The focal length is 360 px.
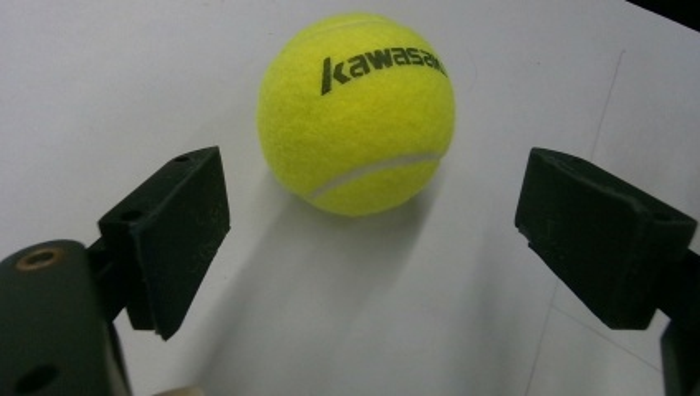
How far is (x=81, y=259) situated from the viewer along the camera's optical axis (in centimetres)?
6.3

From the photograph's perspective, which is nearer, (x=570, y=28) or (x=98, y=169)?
(x=98, y=169)

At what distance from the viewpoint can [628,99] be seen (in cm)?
20.5

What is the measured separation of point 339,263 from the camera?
0.440 ft

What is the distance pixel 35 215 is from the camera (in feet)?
0.415

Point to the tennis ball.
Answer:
[355,113]

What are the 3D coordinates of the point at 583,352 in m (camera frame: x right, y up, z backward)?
(0.088, -0.058, -0.133)

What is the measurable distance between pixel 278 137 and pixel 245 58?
0.299 feet

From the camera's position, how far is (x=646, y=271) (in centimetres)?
6.6

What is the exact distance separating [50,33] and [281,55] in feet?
0.448

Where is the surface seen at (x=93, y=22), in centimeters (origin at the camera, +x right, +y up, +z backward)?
(-12.5, 8.6, -17.4)

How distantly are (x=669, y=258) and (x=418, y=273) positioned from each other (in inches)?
3.20

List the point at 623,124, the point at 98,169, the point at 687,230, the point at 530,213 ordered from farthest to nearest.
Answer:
the point at 623,124 → the point at 98,169 → the point at 530,213 → the point at 687,230

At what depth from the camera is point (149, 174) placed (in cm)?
14.0

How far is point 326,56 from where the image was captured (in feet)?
0.323

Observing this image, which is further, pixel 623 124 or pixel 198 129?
pixel 623 124

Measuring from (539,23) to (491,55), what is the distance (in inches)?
2.05

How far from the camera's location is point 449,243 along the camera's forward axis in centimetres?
14.6
